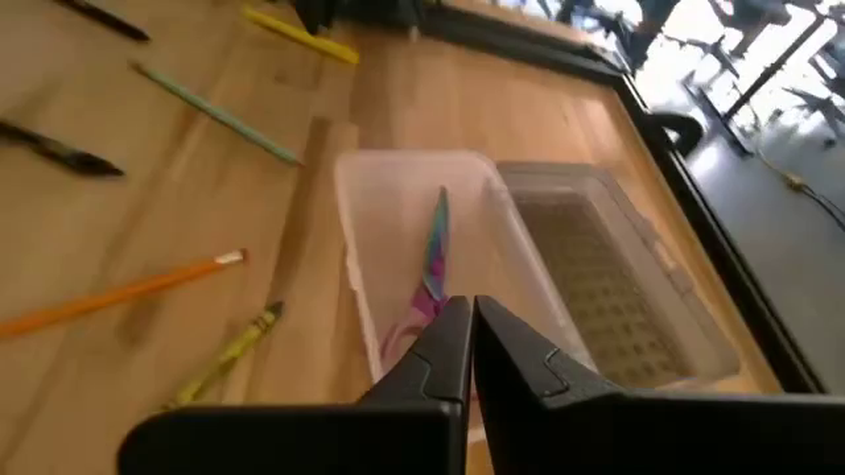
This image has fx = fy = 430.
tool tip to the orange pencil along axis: 10.5 cm
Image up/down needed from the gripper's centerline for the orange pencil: down
